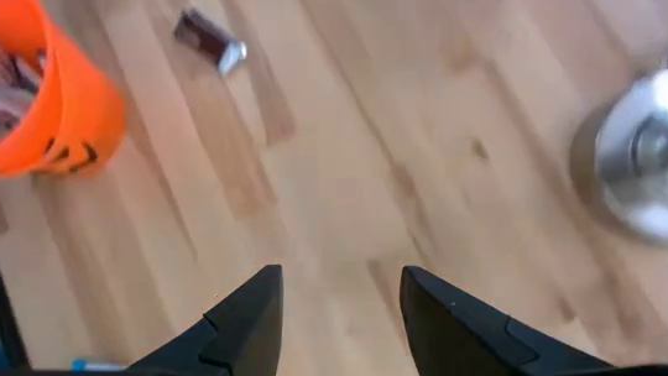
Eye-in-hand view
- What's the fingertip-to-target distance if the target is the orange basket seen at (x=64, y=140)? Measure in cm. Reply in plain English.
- Measured from the fingertips, the orange basket seen at (x=64, y=140) is 29.5 cm away.
